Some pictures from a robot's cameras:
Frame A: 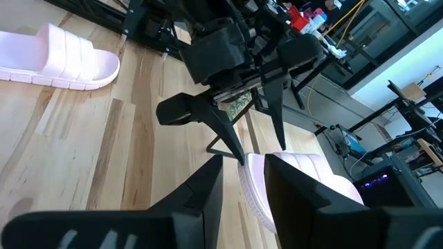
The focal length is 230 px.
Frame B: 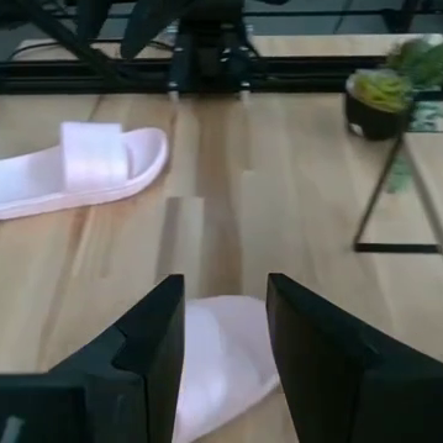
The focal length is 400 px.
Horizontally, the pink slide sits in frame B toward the left.
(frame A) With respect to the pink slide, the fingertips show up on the right side of the frame.
